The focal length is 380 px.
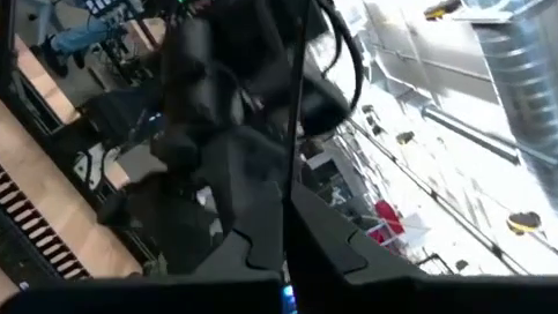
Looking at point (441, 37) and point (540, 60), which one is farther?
point (441, 37)

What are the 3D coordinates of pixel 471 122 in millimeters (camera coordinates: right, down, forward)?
(2115, -381, 4271)

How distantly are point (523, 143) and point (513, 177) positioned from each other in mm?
782

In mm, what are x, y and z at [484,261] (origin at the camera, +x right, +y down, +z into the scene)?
(2407, 1226, 4643)

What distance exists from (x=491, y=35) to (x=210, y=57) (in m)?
3.15

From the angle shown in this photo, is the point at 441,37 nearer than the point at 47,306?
No

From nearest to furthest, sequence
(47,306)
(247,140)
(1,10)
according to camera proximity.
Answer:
(47,306), (247,140), (1,10)

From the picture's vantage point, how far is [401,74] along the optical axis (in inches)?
197.70

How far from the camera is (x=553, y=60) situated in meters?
2.82

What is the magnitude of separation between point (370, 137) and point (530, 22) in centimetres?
240.1

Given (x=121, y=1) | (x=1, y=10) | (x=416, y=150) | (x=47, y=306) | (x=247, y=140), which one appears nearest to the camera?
(x=47, y=306)

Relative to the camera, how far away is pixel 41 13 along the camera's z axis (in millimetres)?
2329

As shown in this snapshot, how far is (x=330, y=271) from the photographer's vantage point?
63 mm

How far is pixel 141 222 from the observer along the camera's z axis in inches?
9.28

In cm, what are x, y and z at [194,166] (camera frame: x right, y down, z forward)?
(-5.4, 0.6, 23.6)

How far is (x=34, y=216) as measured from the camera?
44.0 cm

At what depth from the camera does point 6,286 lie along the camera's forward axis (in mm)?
401

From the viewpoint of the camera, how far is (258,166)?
0.696 feet

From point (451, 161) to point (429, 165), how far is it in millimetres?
257

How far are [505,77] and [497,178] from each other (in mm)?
1555

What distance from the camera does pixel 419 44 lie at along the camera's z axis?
14.308ft

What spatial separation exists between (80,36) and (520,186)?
414.9 cm

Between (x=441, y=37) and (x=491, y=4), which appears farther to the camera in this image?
(x=441, y=37)
